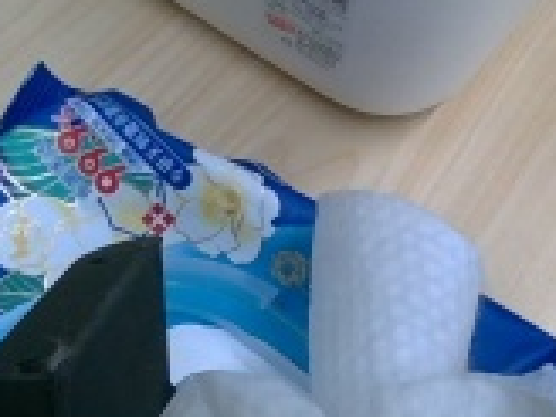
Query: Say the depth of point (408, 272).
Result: about 131 millimetres
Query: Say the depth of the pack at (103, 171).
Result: about 170 millimetres
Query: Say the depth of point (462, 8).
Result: about 191 millimetres
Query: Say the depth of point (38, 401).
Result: about 68 millimetres
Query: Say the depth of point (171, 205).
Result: about 169 millimetres
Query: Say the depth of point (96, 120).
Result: about 172 millimetres
